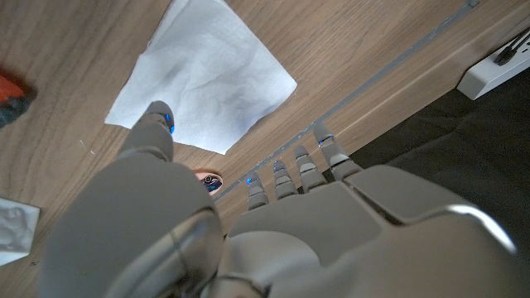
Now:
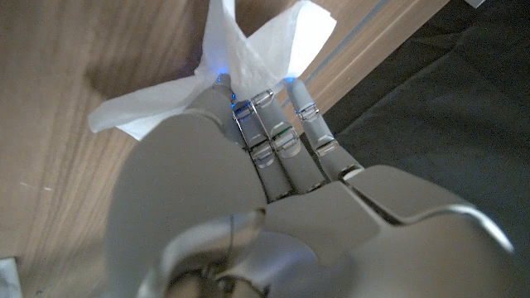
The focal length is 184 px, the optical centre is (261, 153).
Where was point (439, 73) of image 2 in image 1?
[442, 148]
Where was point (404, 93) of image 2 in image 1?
[409, 161]
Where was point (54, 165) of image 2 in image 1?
[105, 134]
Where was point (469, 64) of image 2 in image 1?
[471, 146]
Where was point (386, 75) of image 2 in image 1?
[392, 142]
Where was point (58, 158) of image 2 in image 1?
[110, 129]
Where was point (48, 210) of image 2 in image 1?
[83, 172]
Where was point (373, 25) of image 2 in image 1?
[372, 94]
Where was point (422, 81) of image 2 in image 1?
[426, 153]
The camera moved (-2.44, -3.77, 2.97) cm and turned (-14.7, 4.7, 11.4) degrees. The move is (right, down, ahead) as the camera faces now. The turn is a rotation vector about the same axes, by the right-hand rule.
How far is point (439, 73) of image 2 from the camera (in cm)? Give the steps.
Same point in image 1: (442, 148)
Lens distortion: small, but non-square pixels can throw off triangulation
Depth by eye ≈ 39.2 cm
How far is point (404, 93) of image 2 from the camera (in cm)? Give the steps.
Same point in image 1: (409, 161)
Lens distortion: small
Without the rotation = (409, 161) rotated by (14.7, -4.7, -11.4) degrees = (385, 87)
Disparity in x = 385 − 404 = -19 px
Pixels from centre = 385 − 261 = 124 px
Depth = (focal length × move right − pixels from centre × move ahead) ÷ disparity = (184 × (-2.44) − 124 × 2.97) ÷ (-19) = (-448.96 − 368.28) ÷ (-19) = -817.24 ÷ (-19) = 43.0 cm
